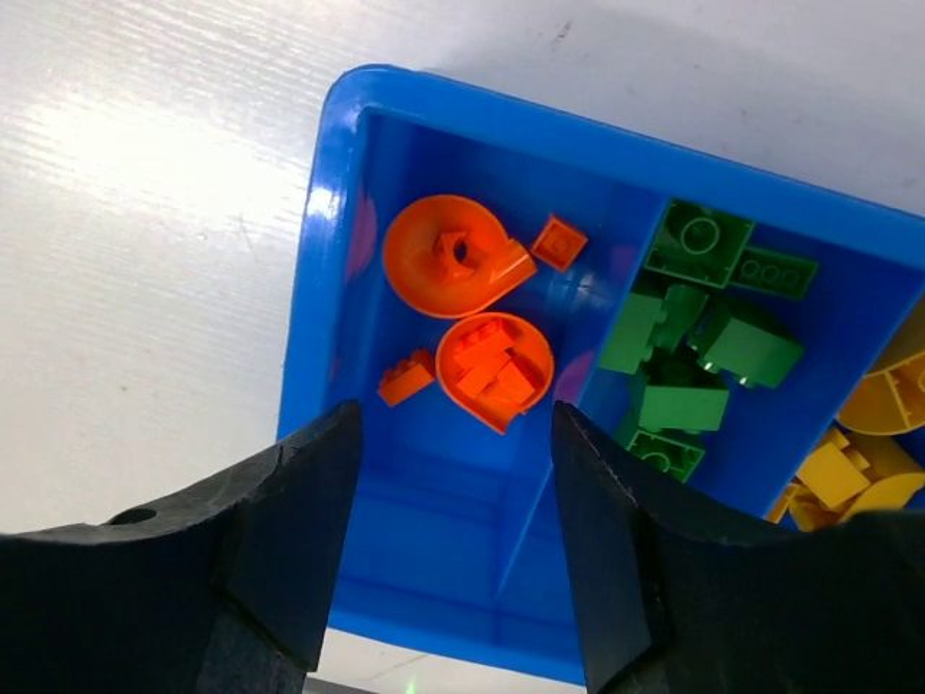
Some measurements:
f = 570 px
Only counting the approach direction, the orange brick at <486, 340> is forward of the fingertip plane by 2.5 inches.
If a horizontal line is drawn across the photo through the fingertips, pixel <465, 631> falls below it.
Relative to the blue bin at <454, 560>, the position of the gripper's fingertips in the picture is higher.
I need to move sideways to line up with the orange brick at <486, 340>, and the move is 0.4 inches to the right.
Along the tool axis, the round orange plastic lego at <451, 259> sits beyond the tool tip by 2.9 inches.
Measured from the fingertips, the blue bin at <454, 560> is 4.8 inches away.
